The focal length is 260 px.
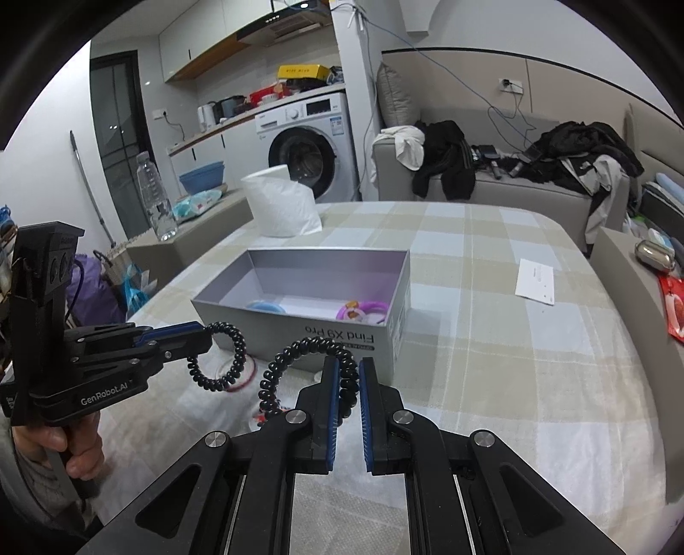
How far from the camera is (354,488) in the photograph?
13.0 centimetres

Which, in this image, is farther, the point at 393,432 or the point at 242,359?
the point at 242,359

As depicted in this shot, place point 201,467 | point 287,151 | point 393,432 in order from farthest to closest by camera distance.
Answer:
point 287,151 → point 393,432 → point 201,467

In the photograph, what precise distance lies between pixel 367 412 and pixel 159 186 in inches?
25.34

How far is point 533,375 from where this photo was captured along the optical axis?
0.167m

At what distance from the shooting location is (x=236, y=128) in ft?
4.713

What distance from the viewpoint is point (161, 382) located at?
8.46 inches

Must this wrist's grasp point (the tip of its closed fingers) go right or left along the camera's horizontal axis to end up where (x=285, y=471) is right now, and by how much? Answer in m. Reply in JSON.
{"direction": "left", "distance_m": 0.016}

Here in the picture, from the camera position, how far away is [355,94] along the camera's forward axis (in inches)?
43.19

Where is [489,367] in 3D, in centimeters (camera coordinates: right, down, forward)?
(11.1, 5.7, 18.4)

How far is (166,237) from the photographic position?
1.614 feet

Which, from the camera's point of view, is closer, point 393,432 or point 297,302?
point 393,432

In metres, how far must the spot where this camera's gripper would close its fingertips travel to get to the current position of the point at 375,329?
0.033

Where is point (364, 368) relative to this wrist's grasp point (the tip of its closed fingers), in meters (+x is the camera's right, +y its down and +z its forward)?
(0.005, -0.007, -0.026)

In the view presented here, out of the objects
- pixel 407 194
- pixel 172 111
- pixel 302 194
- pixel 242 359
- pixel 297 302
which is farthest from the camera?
pixel 172 111

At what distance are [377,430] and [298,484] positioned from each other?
0.112m

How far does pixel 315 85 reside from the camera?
3.874 feet

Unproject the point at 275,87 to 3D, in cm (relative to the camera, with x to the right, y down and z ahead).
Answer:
(-57.0, -159.9, 147.7)

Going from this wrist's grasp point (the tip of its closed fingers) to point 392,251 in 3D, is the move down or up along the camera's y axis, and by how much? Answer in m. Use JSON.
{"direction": "up", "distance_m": 0.076}

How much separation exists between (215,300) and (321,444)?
0.725 feet

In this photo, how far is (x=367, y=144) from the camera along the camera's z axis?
1267 mm

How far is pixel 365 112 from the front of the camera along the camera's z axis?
45.45 inches

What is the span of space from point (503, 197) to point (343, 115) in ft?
3.013

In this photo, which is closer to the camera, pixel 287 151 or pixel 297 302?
pixel 297 302

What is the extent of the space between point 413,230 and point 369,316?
0.700 ft

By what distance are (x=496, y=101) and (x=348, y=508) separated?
78.04 inches

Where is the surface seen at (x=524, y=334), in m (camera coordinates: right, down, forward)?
(0.161, 0.034, 0.203)
